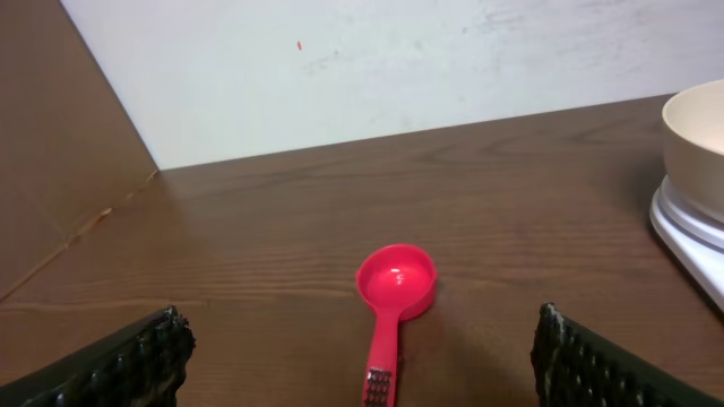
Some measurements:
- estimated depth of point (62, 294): 43 centimeters
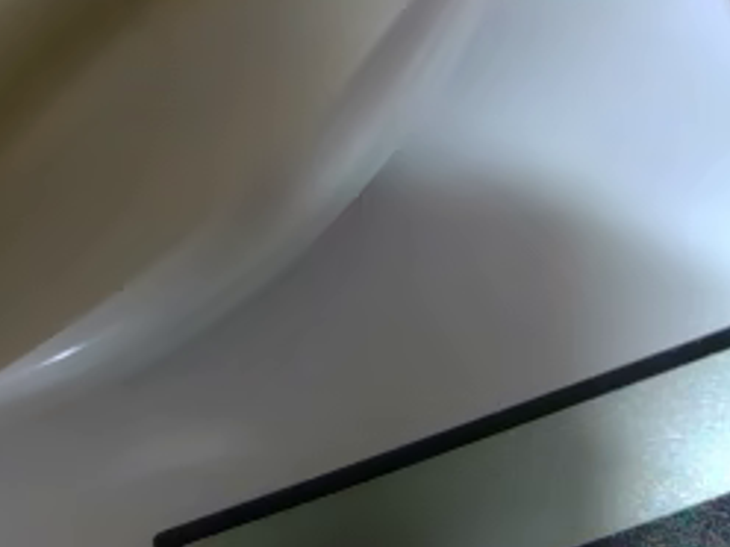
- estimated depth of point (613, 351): 9 centimeters
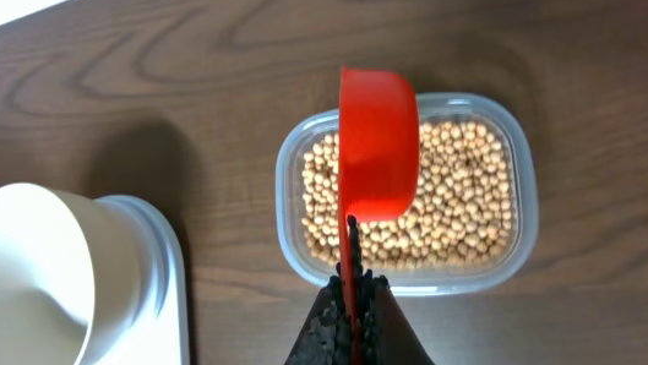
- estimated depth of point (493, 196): 23 centimeters
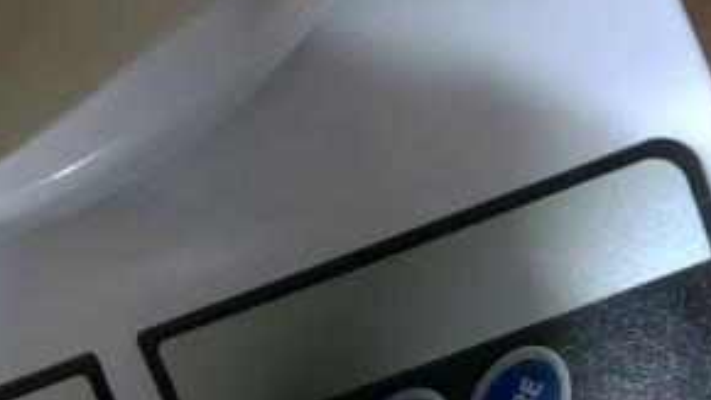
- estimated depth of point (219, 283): 9 centimeters
